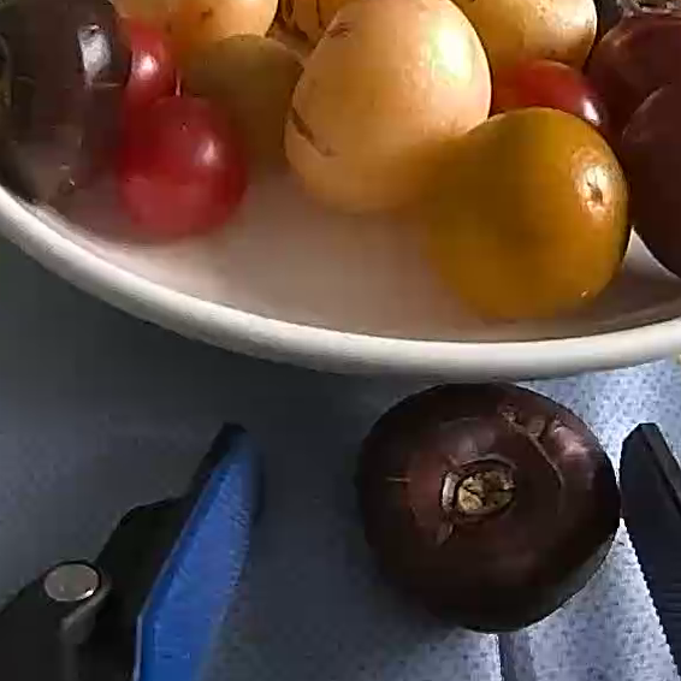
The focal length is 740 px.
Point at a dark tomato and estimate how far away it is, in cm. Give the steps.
Location: (184, 166)
Endpoints: (182, 96), (182, 237)
Apparent size = 237 - 96 = 141 px
Physical size: about 2.7 cm
Distance from the camera = focal length * physical size / apparent size = 740 * 2.7 / 141 = 14.2 cm
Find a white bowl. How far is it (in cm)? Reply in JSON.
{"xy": [297, 280], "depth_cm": 14.2}
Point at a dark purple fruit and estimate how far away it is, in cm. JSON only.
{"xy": [491, 503], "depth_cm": 10.9}
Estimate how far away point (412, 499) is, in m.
0.11
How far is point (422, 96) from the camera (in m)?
0.13
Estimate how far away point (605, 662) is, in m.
0.11
